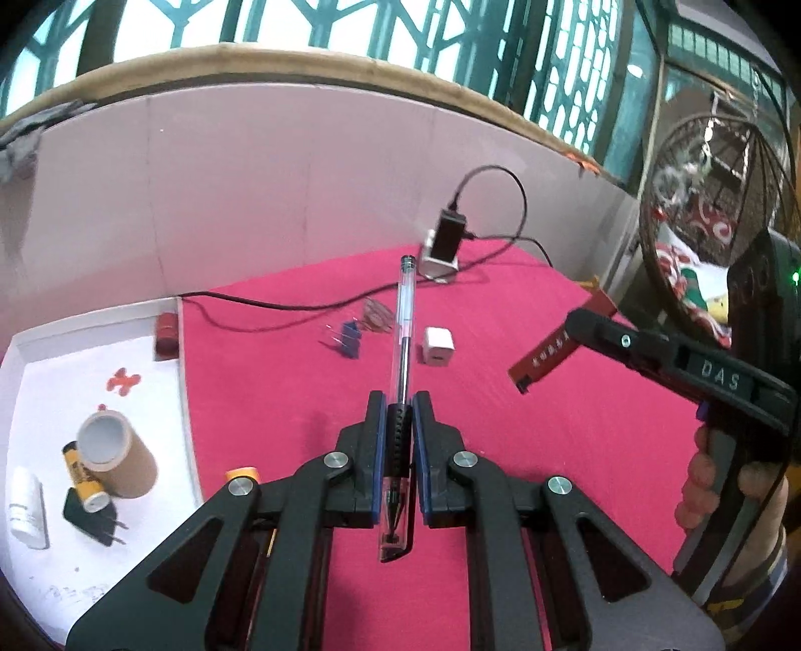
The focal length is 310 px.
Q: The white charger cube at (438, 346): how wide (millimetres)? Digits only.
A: 33
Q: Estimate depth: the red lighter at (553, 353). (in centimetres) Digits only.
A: 16.7
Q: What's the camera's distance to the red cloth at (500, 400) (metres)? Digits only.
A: 0.286
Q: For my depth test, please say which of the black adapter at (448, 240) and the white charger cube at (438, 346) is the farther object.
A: black adapter
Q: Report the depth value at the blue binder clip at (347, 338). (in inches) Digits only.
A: 11.4
